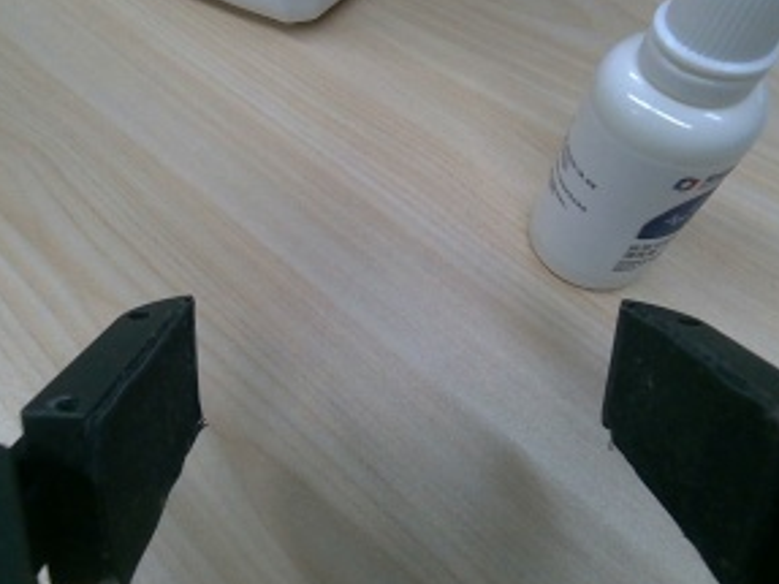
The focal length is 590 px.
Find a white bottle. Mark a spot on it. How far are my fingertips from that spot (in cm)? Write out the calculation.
Where the fingertips would meet: pixel (390, 322), depth ≈ 11.2 cm
White bottle: pixel (674, 110), depth ≈ 10.0 cm
Forward = object depth - fingertip depth = 10.0 - 11.2 = -1.2 cm
Right of the fingertips ≈ 4.8 cm
Down from the fingertips ≈ -3.7 cm
Straight-line distance = √(forward² + right² + down²) = √((-1.2)² + 4.8² + (-3.7)²) = 6.2 cm
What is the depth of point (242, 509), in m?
0.118
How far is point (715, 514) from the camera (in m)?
0.071
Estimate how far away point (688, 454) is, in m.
0.077
